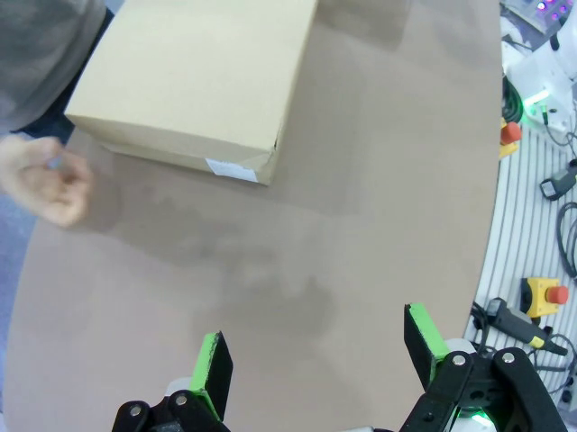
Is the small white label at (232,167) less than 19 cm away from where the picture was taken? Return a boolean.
false
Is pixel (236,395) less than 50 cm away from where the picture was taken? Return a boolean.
true
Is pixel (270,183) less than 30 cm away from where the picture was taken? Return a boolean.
false
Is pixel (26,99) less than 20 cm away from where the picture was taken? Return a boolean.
false
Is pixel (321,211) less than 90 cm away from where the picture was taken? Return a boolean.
true
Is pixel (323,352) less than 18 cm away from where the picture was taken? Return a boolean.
false
